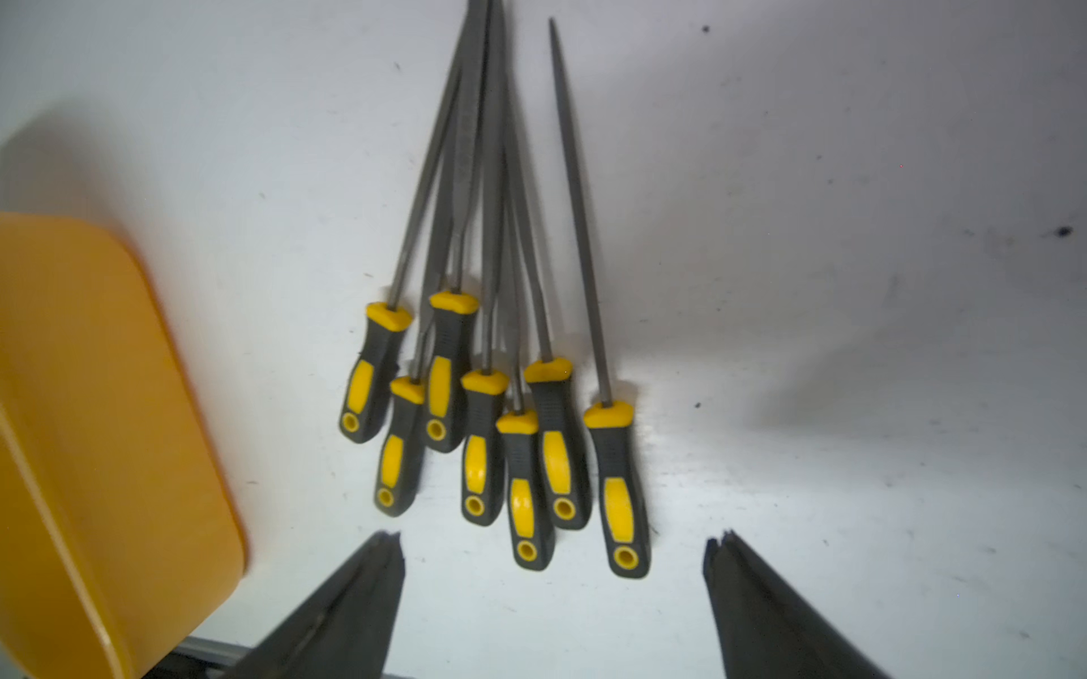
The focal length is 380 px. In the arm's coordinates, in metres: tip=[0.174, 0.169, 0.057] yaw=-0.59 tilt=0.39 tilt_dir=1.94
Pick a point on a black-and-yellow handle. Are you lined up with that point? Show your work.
Black-and-yellow handle: at (364, 408)
Where the gripper would land: (587, 456)
Error right in the image ≈ -0.095 m
Error up in the image ≈ 0.005 m
Image right, in the arm's axes = (cos(yaw), sin(yaw)) = (cos(-0.59), sin(-0.59)) = (0.831, -0.556)
Image up, in the arm's axes = (-sin(yaw), cos(yaw)) = (0.556, 0.831)
Move = error right × image right + error up × image up = -0.095 × (0.831, -0.556) + 0.005 × (0.556, 0.831) = (-0.076, 0.057) m
New position = tip + move = (0.174, 0.169) + (-0.076, 0.057) = (0.098, 0.226) m
Distance to move = √((-0.076)² + 0.057²) = 0.095 m
Lined up (within 0.02 m)? 0.095 ≥ 0.02, so no
